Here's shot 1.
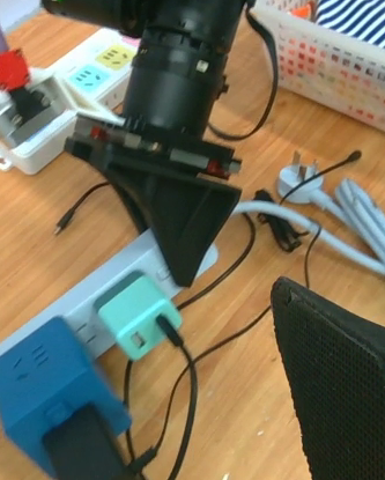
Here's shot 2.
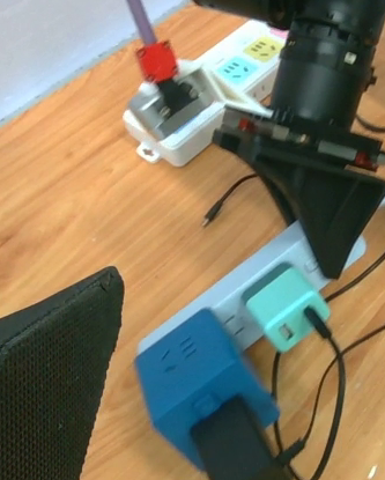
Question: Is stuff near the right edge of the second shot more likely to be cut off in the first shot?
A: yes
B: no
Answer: B

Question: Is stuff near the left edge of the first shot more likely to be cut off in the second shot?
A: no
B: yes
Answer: A

